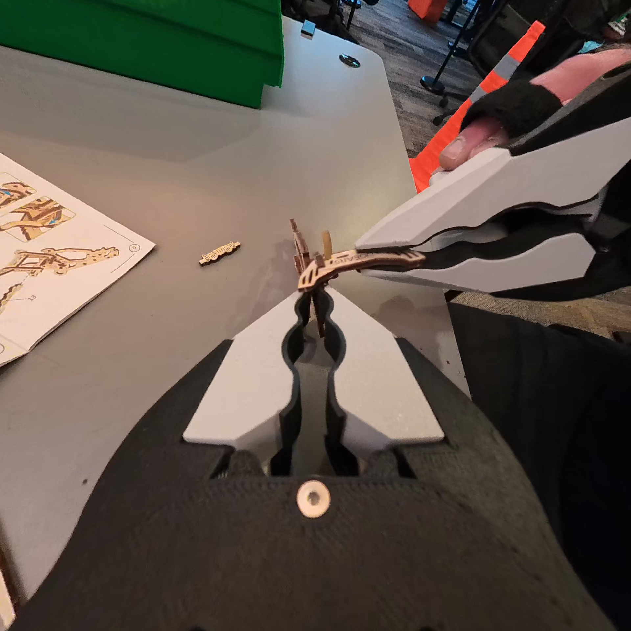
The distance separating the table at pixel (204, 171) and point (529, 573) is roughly 0.274 m.
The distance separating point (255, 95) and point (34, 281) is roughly 0.258 m.
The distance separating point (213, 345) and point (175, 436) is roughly 0.102 m.
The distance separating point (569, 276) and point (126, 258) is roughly 0.244 m.
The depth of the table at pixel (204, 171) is 0.223 m.
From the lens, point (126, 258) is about 0.169 m away.
